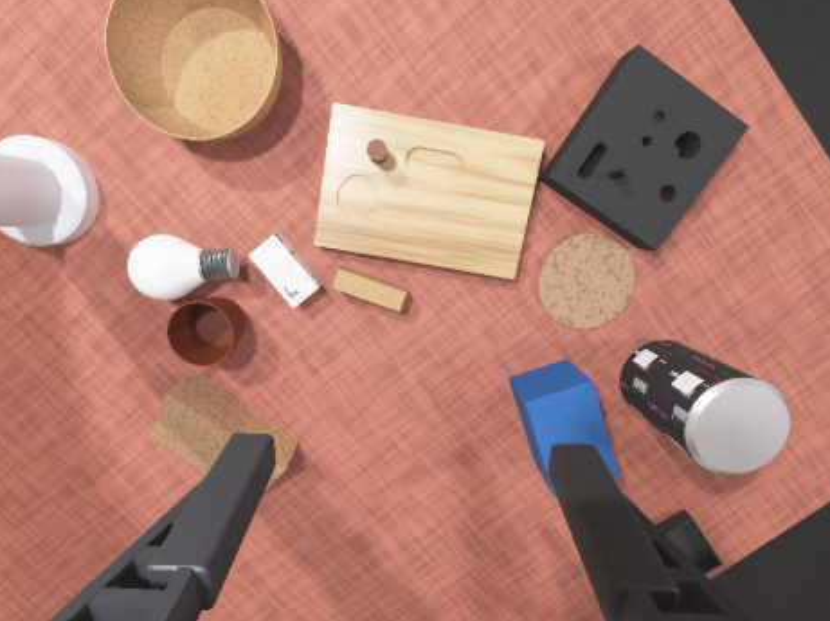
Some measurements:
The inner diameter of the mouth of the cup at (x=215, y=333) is 53 millimetres.
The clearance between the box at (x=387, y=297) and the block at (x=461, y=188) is 15 millimetres.
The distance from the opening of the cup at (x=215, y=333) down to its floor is 43 millimetres.
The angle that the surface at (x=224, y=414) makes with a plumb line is 0 degrees.
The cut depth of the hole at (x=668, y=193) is 14 millimetres.
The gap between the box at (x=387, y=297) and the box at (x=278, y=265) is 11 millimetres.
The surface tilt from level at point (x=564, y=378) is 90 degrees.
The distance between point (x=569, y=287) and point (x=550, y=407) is 111 millimetres.
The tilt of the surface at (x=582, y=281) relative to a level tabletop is 0 degrees.
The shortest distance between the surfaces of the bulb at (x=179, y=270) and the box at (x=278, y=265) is 10 millimetres.
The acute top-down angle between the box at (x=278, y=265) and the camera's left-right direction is 52 degrees.
